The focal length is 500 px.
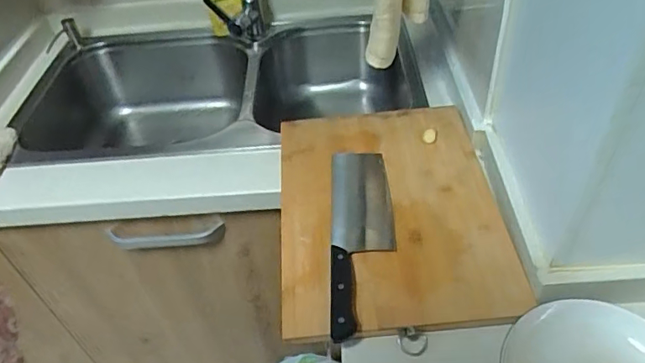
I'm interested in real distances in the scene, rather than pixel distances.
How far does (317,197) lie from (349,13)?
2.018 feet

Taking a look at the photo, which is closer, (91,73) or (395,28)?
(395,28)

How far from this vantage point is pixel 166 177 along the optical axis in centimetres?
84.2

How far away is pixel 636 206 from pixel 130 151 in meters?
0.760

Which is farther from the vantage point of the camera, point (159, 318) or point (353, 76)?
point (353, 76)

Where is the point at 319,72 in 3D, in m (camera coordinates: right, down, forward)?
(-0.008, -0.285, 1.323)

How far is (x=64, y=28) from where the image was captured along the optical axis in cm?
115.0

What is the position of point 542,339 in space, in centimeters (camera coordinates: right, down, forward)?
(23.7, 17.1, 54.6)

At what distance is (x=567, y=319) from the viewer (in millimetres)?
544

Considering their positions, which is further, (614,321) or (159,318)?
(159,318)

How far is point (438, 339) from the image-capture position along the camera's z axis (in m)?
0.586

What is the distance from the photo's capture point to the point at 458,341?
583mm

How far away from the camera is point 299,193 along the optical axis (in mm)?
762

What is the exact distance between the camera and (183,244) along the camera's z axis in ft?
2.872

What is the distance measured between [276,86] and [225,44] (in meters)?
0.167

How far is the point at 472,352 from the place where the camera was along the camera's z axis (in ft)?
1.875

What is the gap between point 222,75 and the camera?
1209 mm

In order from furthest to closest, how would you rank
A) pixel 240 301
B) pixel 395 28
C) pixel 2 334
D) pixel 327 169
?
pixel 240 301, pixel 327 169, pixel 395 28, pixel 2 334

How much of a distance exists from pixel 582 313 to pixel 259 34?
883 millimetres

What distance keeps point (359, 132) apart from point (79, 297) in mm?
669

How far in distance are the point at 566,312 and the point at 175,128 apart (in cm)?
102.0

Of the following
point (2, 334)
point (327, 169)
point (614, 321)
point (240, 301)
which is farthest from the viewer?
point (240, 301)

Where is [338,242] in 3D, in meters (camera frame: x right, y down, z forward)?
(0.020, 0.080, 0.662)
